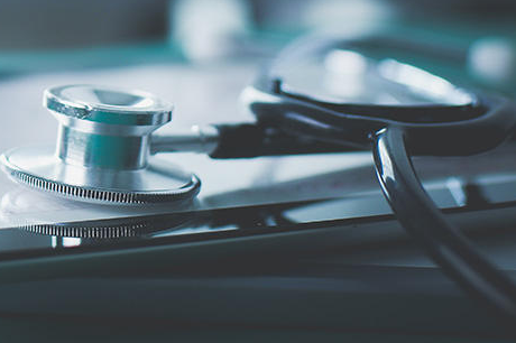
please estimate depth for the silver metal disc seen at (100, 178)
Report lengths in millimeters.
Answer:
Maybe 309 mm.
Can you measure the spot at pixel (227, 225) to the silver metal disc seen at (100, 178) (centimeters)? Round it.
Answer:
It's about 3 cm.
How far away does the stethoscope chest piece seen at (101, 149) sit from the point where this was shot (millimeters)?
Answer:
Roughly 312 mm from the viewpoint.
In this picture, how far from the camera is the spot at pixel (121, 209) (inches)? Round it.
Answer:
Roughly 12 in from the viewpoint.
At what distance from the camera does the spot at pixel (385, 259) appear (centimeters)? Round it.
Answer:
I'd say 31 cm.
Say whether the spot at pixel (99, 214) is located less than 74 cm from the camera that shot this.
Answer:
yes
